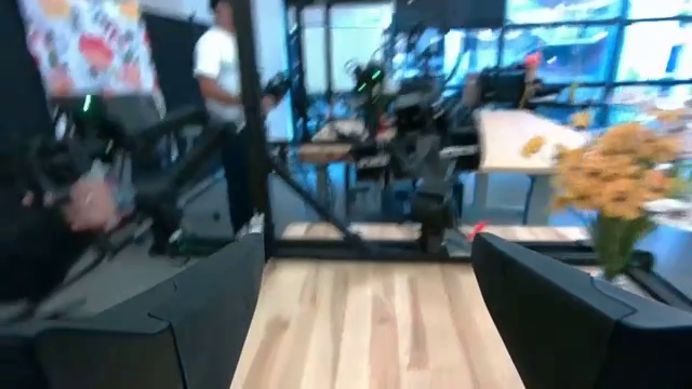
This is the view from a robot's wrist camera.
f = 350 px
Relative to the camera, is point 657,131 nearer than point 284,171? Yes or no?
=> yes
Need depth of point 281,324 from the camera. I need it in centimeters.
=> 57.5
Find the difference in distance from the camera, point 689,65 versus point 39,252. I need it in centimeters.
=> 136.2
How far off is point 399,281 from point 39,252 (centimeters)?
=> 239.0
